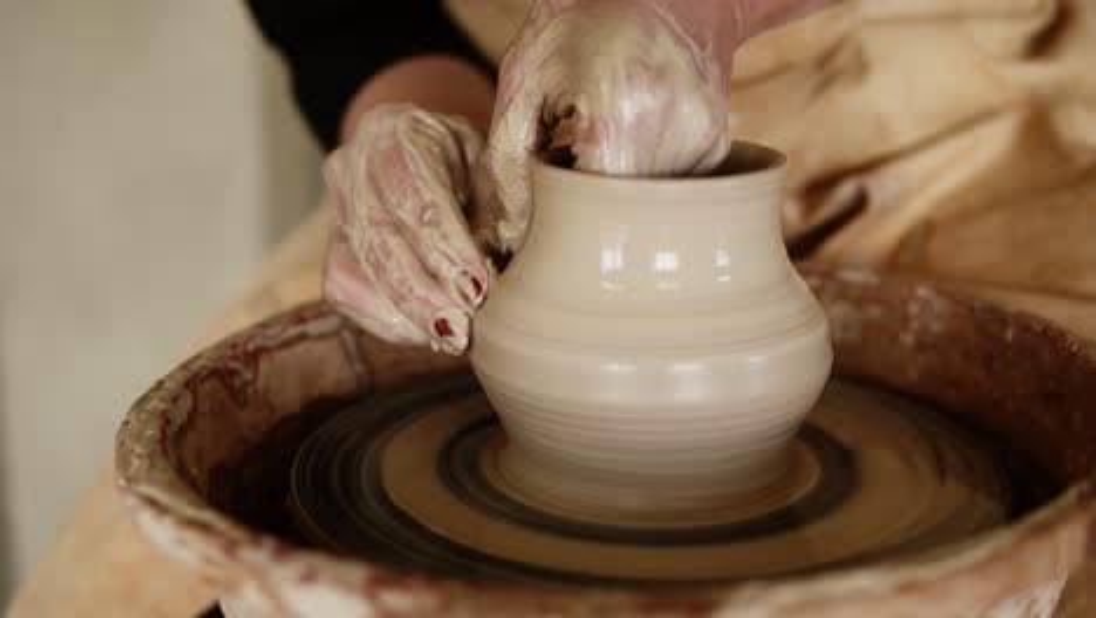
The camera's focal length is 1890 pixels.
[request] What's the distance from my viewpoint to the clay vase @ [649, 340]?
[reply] 75.5 cm
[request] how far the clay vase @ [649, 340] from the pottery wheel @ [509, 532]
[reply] 9.9 cm
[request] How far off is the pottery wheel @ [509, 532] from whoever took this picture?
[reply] 77.4 cm
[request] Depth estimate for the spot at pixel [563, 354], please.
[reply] 76.1 cm
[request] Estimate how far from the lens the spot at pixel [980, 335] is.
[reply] 92.8 cm
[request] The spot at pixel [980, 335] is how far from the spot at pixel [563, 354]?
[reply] 26.5 cm
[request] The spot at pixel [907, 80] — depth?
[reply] 103.0 cm
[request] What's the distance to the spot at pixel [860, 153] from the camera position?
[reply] 104.8 cm
